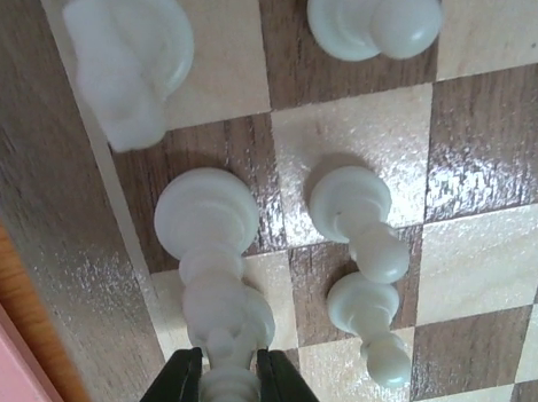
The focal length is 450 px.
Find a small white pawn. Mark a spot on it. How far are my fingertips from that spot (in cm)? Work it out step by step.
Where the fingertips would meet: pixel (230, 376), depth ≈ 9.5 cm
Small white pawn: pixel (363, 305), depth ≈ 9.6 cm
Ahead = object depth - fingertip depth = 9.6 - 9.5 = 0.1 cm
Right of the fingertips ≈ 2.8 cm
Down from the fingertips ≈ -1.5 cm
Distance = sqrt(ahead^2 + right^2 + down^2) = sqrt(0.1^2 + 2.8^2 + (-1.5)^2) = 3.2 cm
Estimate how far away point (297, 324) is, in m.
0.107
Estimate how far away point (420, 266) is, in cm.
10.1
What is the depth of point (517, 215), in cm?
9.6
